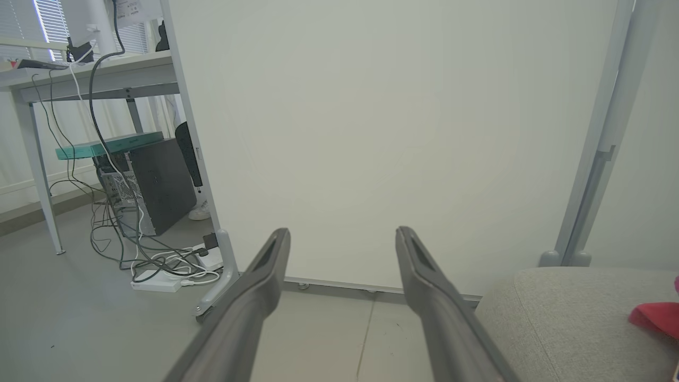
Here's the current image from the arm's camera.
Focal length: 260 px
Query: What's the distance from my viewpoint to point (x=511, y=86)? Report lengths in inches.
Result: 20.1 in
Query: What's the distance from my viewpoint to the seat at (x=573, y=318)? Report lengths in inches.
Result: 11.7 in
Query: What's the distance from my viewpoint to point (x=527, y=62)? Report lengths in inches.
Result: 19.3 in
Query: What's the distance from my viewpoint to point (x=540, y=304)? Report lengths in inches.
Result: 13.1 in
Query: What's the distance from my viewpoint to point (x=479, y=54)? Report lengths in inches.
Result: 19.8 in
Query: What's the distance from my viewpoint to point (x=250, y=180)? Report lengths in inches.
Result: 28.6 in
